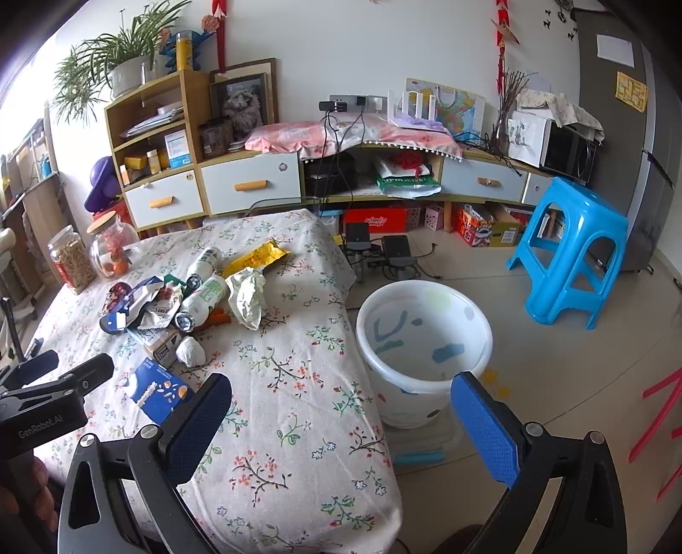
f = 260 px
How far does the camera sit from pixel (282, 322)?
Seen from the camera, pixel (282, 322) lies at a depth of 334 millimeters.

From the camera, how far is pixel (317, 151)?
Judging by eye, pixel (317, 151) is 818 millimeters from the camera.

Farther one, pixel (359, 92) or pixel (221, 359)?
Of pixel (359, 92) and pixel (221, 359), the one sitting further away is pixel (359, 92).

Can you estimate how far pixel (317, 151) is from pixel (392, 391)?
A string stretched from pixel (392, 391) to pixel (317, 151) would measure 826 millimeters.

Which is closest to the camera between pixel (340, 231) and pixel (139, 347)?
Looking at pixel (340, 231) and pixel (139, 347), the camera sits closer to pixel (139, 347).

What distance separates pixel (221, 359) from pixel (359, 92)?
distance from pixel (221, 359) to pixel (359, 92) is roughly 1175 millimeters

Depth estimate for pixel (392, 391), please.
From the viewpoint of this photo, pixel (392, 391) is 316 millimeters away.

